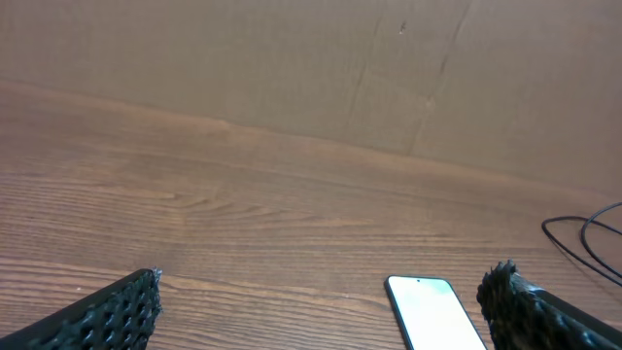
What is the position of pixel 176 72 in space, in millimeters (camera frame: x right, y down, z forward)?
(-241, -184, 560)

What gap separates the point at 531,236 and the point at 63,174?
65.9 cm

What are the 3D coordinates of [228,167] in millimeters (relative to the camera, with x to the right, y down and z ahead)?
(-122, -12, 465)

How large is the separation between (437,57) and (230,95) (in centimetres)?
38.9

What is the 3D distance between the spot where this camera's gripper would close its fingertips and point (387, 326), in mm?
236

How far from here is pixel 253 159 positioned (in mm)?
501

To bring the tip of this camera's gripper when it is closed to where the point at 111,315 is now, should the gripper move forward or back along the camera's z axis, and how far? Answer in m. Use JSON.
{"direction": "back", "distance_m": 0.027}

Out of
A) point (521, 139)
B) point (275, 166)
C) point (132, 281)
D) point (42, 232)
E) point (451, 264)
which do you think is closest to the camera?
point (132, 281)

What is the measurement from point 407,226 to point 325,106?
0.286 metres

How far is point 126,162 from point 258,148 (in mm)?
198

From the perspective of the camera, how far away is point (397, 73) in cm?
58.7

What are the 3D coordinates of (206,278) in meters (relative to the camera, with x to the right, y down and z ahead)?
(-0.098, 0.096, 0.293)

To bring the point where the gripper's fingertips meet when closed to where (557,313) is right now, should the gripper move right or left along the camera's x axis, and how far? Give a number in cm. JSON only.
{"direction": "right", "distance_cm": 5.5}

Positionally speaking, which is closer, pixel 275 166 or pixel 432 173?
pixel 275 166

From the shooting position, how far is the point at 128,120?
519 millimetres

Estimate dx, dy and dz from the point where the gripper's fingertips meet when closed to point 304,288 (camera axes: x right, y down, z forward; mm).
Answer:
(-6, 77, 214)

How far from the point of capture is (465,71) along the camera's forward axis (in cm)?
59.4

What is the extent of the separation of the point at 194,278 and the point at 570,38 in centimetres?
73.9

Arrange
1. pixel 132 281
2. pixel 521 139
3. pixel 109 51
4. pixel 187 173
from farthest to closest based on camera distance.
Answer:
pixel 521 139, pixel 109 51, pixel 187 173, pixel 132 281

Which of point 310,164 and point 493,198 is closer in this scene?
point 310,164

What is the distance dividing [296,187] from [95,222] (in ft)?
0.806

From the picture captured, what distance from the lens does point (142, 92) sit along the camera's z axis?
57.3 cm

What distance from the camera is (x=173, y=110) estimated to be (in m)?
0.591

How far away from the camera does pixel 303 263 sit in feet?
1.102

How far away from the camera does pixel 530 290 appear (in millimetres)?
77

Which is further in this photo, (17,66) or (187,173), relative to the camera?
(17,66)

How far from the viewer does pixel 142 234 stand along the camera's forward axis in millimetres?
320
